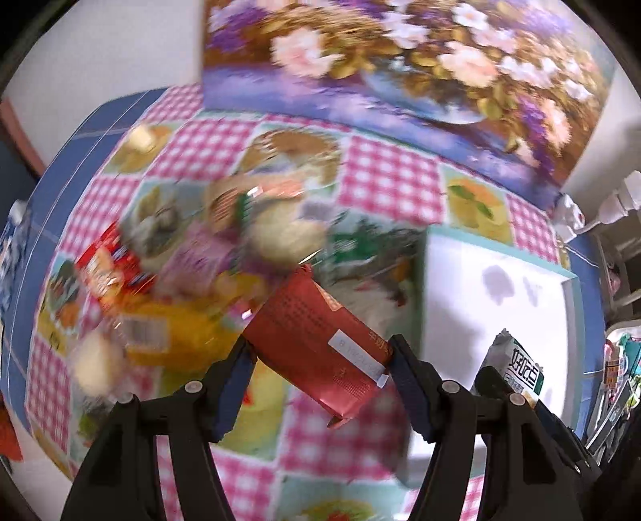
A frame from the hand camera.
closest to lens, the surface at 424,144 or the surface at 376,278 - the surface at 376,278
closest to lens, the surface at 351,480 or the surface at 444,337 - the surface at 351,480
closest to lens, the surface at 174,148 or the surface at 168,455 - the surface at 168,455
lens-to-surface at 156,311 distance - 13.9 cm
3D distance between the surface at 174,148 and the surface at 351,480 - 42.1 cm
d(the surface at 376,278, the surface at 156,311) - 18.0 cm
